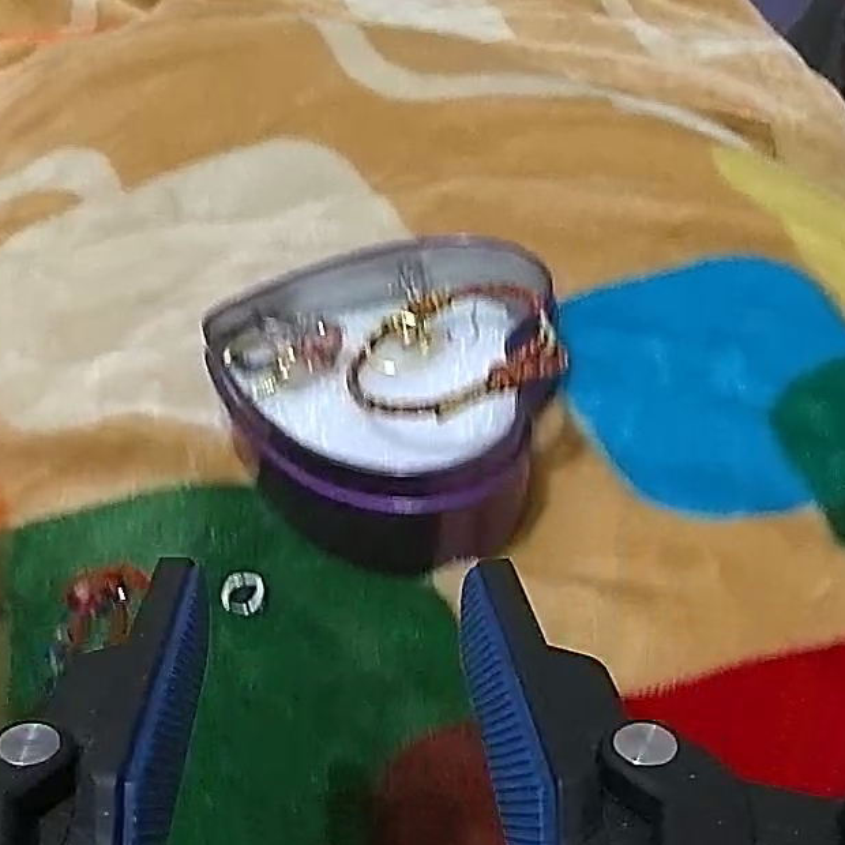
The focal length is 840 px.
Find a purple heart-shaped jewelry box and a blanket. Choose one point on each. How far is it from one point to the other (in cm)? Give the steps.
Purple heart-shaped jewelry box: pixel (391, 417), depth ~ 20.7 cm
Blanket: pixel (216, 132), depth ~ 35.1 cm
Gap in the image plane ~ 13.2 cm
Depth gap = 35.1 - 20.7 = 14.4 cm
Total distance = sqrt(gap in the image plane**2 + depth gap**2) = sqrt(13.2**2 + 14.4**2) = 19.5 cm
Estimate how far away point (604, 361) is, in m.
0.240
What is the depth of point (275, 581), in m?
0.207
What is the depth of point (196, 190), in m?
0.338
